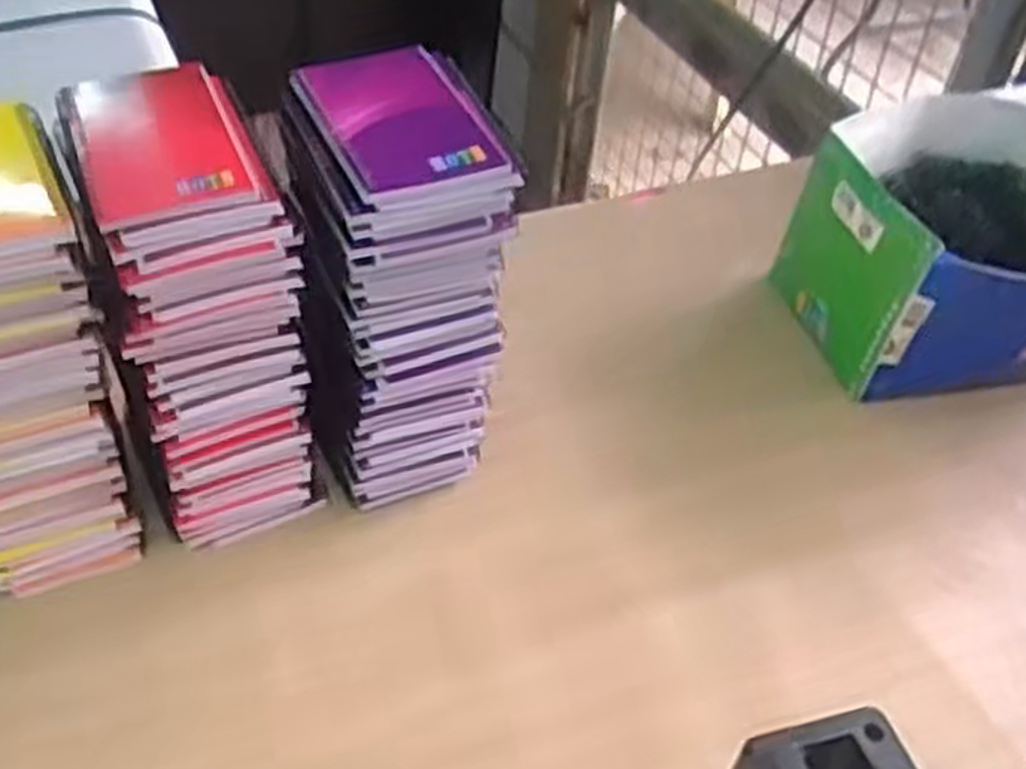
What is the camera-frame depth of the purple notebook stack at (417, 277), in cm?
68.8
